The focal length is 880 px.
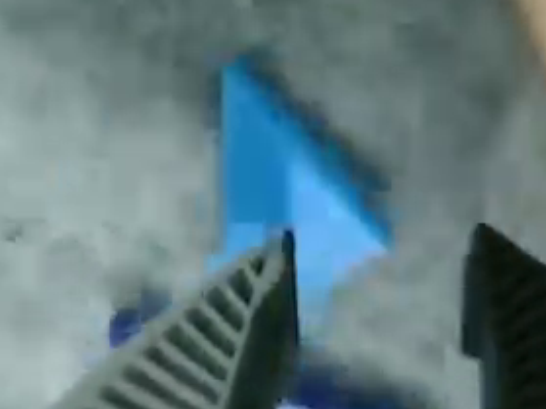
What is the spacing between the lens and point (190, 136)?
13.0cm

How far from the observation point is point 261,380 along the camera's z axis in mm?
108

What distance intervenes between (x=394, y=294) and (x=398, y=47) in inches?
1.62

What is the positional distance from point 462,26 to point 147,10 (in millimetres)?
43

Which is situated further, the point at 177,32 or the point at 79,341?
the point at 79,341

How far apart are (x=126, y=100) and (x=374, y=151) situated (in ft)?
0.119

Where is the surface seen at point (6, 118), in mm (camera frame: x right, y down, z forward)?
(-37, -12, 131)

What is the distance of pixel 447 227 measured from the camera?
13.5 centimetres

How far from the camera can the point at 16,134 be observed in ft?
0.431

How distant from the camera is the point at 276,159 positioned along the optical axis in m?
0.127

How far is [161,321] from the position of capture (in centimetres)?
10.8

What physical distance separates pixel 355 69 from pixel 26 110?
0.153 ft

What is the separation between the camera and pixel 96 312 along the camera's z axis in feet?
0.473

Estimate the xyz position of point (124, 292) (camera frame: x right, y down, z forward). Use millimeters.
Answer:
(-23, 14, 142)

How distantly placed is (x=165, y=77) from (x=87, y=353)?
0.049 metres

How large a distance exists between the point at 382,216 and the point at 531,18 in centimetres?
3.9

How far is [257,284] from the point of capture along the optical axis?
0.113 meters

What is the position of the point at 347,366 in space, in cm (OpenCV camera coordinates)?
(1.2, 2.7, 14.9)

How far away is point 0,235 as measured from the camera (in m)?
0.139
